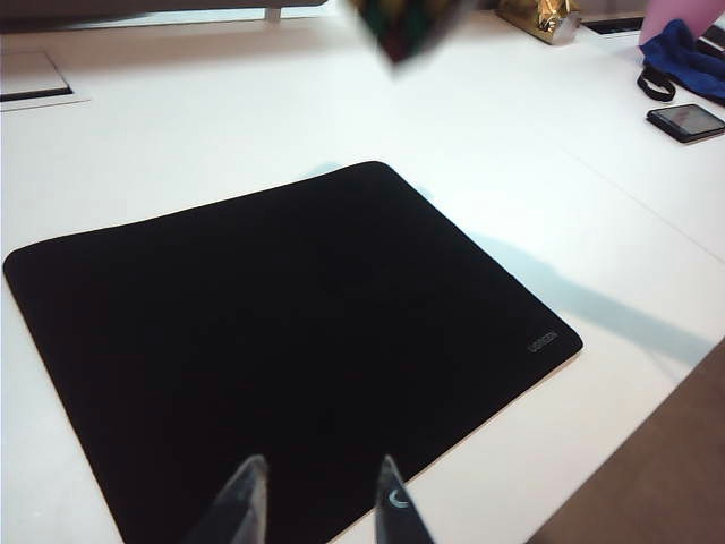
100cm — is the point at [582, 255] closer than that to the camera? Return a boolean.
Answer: True
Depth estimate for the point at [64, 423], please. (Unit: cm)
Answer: It's about 30.1cm away.
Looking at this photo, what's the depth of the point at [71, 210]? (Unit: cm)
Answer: About 41.5cm.
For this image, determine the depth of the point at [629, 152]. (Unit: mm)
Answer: 741mm.
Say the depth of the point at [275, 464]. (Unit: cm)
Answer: The camera is 31.0cm from the point at [275, 464].
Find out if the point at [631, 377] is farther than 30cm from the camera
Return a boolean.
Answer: True
